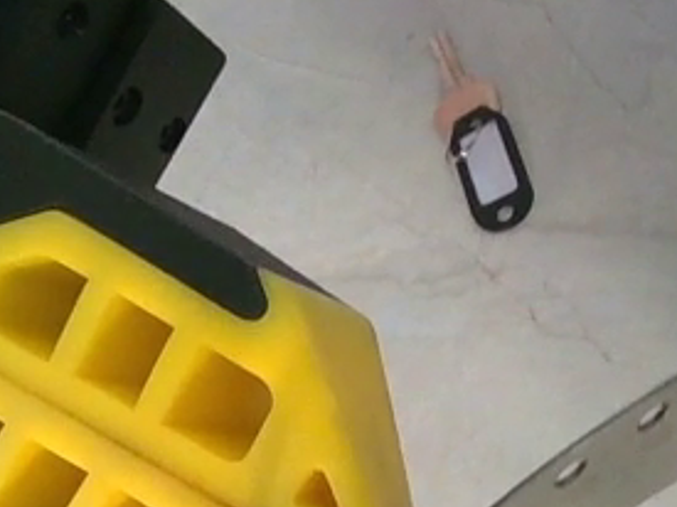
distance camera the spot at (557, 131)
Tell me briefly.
Roughly 0.331 meters.

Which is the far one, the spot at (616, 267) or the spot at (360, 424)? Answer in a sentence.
My answer is the spot at (616, 267).

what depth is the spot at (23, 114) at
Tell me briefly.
Close to 0.143 meters.

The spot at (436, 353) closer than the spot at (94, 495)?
No

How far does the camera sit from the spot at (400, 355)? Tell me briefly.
Maybe 0.333 meters.

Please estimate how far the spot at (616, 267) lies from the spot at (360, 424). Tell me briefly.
Estimated: 0.208 meters.

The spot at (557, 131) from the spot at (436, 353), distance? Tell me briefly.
roughly 0.084 meters

